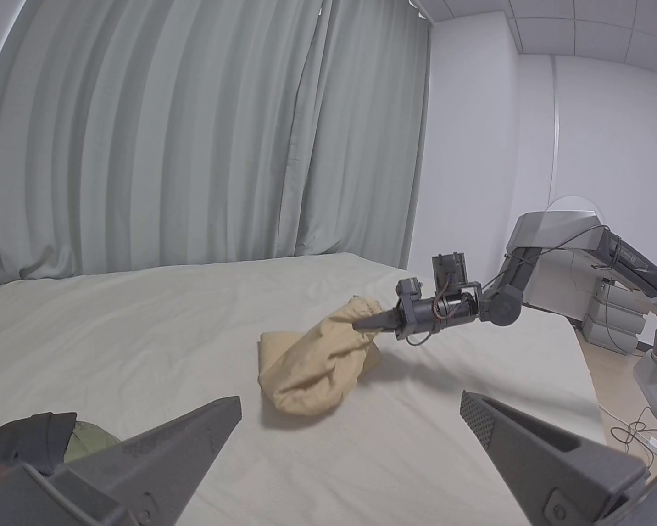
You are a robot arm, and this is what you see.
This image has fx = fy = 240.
From the camera's point of view, is point (214, 218) more than 63 inches away?
no
From the camera's point of view, is point (302, 261) more than 23 inches away?
yes
From the camera's point of view, is point (266, 476) more than 20 inches away?
no
From the camera's point of view, is point (438, 422) more than 8.3 inches away?
yes
From the camera's point of view, is point (151, 170) more than 10 inches away?
yes
From the camera's point of view, is point (222, 347) more than 10 inches away?
yes
How far back from the lens is point (447, 105)?
Roughly 71.8 inches from the viewpoint.
